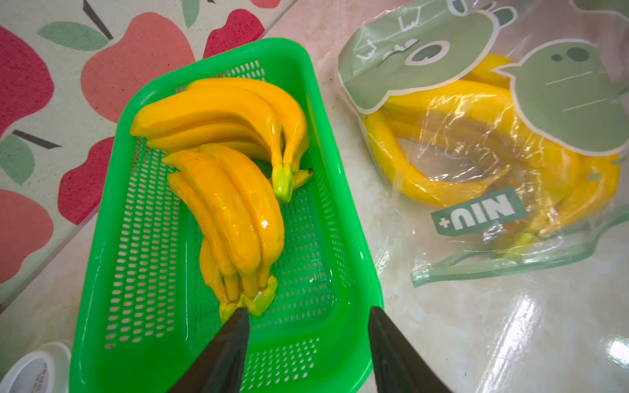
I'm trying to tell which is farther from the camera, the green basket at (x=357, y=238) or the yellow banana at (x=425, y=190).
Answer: The yellow banana.
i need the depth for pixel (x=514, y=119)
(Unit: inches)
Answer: Around 7.3 inches.
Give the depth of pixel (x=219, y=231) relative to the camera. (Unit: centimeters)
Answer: Around 21.3 centimeters.
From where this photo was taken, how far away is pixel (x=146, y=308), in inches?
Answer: Around 9.4 inches.
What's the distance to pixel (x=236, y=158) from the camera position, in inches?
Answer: Around 9.1 inches.
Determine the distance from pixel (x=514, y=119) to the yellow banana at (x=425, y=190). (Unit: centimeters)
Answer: Around 9.1 centimeters.
